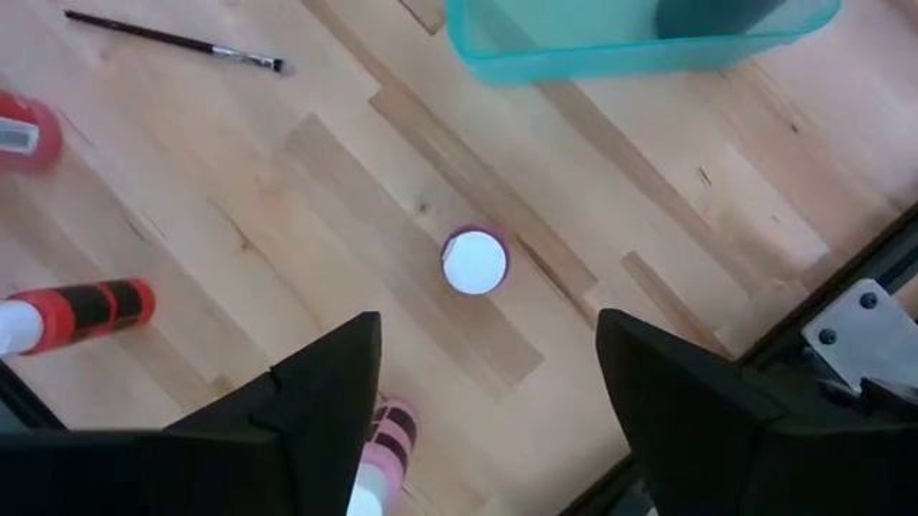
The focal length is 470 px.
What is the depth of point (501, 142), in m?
0.295
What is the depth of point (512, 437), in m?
0.306
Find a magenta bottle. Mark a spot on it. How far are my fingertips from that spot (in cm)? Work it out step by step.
Where the fingertips would meet: pixel (501, 336), depth ≈ 10.9 cm
Magenta bottle: pixel (474, 261), depth ≈ 19.9 cm
Ahead = object depth − fingertip depth = 19.9 − 10.9 = 9.0 cm
Right of the fingertips ≈ -0.3 cm
Down from the fingertips ≈ -1.7 cm
Total distance = √(ahead² + right² + down²) = √(9.0² + (-0.3)² + (-1.7)²) = 9.2 cm
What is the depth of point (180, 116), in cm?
30.4
